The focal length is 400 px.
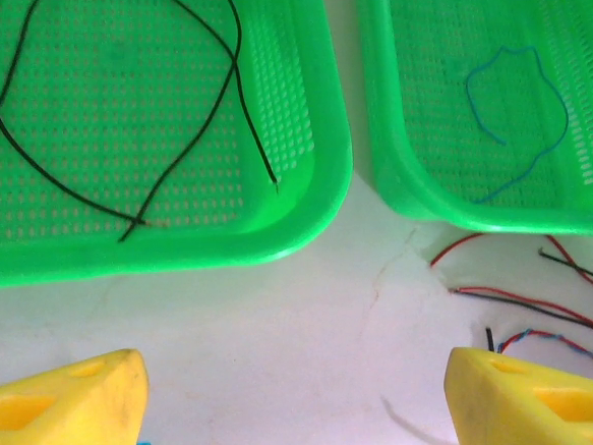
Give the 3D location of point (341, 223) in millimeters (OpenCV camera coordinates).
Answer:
(35, 1, 312)

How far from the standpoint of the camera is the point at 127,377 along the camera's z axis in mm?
85

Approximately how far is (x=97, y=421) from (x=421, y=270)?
0.914 feet

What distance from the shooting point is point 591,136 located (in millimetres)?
363

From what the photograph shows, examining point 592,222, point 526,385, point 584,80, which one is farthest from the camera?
point 584,80

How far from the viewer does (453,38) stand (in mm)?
394

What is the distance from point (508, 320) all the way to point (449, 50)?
255 millimetres

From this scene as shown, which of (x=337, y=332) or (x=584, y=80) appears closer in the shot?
(x=337, y=332)

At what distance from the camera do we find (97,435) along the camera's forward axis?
7.3cm

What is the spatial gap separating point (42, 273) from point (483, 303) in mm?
303

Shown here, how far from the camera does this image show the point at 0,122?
10.40 inches

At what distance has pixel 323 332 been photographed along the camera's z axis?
0.933ft

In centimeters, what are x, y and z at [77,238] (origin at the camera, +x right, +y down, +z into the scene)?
(-14.4, 1.1, 26.0)

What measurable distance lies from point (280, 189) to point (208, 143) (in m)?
0.08

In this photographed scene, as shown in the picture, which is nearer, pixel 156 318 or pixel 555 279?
pixel 156 318

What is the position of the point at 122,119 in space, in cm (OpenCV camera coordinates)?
(-12.8, -7.6, 29.0)

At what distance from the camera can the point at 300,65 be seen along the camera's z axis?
0.24 meters

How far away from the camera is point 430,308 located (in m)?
0.31

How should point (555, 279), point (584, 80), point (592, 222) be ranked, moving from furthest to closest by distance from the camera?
point (584, 80)
point (555, 279)
point (592, 222)

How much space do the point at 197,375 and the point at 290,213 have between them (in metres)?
0.13

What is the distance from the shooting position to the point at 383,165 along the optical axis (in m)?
0.29

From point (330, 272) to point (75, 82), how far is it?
23.4 centimetres

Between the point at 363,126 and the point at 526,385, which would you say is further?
the point at 363,126
